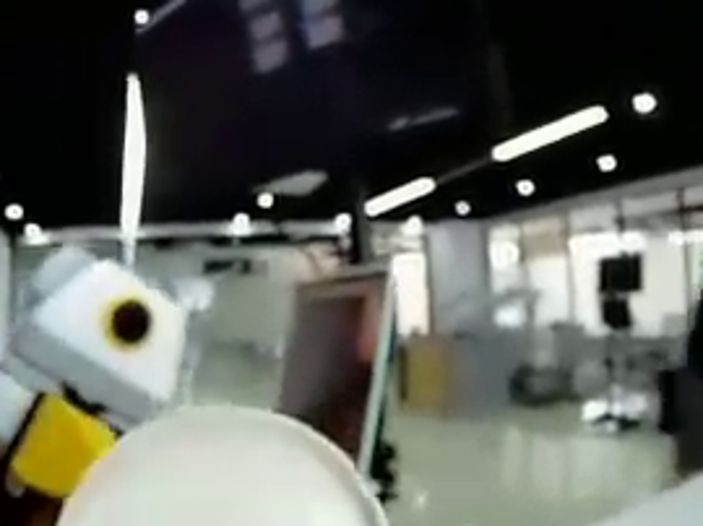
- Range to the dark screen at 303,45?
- That's 64.4 cm.
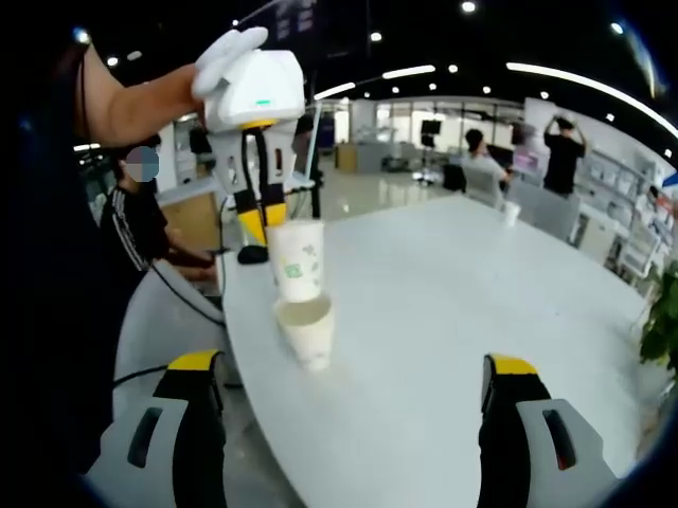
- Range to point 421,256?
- That's 57.2 cm.
